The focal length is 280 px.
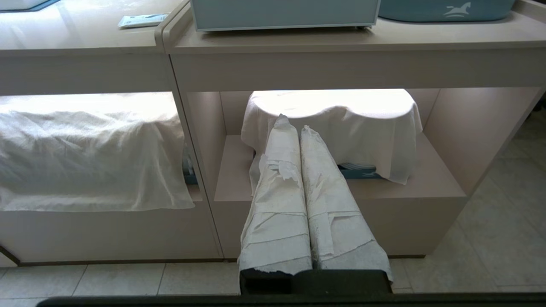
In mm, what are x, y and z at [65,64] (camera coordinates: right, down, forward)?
(-447, -190, 587)

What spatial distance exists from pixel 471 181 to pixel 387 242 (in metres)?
0.378

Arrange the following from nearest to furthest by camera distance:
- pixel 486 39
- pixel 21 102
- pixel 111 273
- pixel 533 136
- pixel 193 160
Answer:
1. pixel 486 39
2. pixel 193 160
3. pixel 21 102
4. pixel 111 273
5. pixel 533 136

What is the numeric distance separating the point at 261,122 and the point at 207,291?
71.0 centimetres

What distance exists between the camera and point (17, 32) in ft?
2.091

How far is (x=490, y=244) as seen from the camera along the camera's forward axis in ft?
4.044

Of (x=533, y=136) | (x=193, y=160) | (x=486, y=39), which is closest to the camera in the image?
(x=486, y=39)

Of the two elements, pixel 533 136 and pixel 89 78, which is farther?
pixel 533 136

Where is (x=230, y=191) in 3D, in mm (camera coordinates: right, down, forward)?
(-148, 125, 934)

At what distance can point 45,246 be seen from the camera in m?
1.065

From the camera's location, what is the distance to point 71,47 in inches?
22.28

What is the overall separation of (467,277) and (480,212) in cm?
38.8

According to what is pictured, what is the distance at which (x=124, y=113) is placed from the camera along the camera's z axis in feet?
2.974

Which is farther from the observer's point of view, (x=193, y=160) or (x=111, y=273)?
(x=111, y=273)

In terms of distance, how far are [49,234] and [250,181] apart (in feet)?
2.542

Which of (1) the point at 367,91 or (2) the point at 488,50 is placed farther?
(1) the point at 367,91

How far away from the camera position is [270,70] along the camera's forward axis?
60.2 cm

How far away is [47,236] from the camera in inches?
40.18

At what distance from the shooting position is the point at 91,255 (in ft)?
3.662

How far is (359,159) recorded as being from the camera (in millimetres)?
903

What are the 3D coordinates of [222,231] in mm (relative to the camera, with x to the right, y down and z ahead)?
(-195, 284, 1020)

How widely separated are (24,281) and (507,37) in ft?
5.816

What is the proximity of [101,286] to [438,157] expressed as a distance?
140.7 cm
